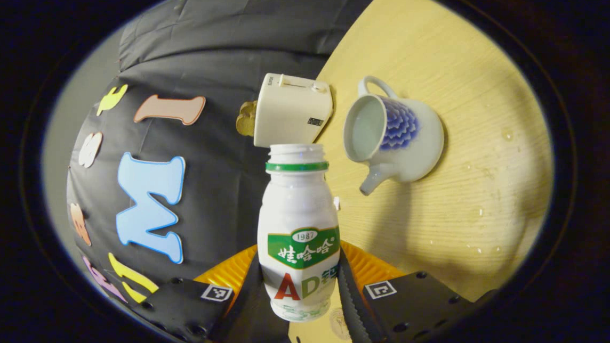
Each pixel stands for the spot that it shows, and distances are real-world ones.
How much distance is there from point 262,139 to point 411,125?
39.5cm

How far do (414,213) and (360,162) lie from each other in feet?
0.28

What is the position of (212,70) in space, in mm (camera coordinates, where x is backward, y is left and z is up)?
(-500, 367, 473)

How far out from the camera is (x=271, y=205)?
96 millimetres

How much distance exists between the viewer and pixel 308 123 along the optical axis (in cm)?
36.5

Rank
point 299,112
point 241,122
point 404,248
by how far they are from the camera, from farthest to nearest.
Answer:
point 241,122 → point 299,112 → point 404,248

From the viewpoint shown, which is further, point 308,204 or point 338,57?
point 338,57

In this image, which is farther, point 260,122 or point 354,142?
point 260,122

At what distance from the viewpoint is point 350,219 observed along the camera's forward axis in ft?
0.80

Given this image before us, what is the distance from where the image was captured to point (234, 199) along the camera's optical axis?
18.32 inches

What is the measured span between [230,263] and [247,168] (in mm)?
431

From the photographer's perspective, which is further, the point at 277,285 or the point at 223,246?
the point at 223,246

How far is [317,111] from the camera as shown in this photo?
1.100ft

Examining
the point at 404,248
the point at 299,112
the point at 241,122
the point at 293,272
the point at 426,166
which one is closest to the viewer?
the point at 293,272

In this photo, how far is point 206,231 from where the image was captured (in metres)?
0.42

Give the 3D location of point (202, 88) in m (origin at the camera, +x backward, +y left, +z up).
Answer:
(-0.500, 0.390, 0.371)

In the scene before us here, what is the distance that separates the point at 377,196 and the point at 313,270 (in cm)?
14.0

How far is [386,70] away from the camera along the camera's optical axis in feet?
0.59

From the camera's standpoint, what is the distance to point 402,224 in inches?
5.85

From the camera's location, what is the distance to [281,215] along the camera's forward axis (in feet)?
0.30

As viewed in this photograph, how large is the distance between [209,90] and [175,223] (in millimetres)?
551

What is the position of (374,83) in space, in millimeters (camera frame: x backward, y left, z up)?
(-148, -76, 106)

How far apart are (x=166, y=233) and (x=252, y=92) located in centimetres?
63.6
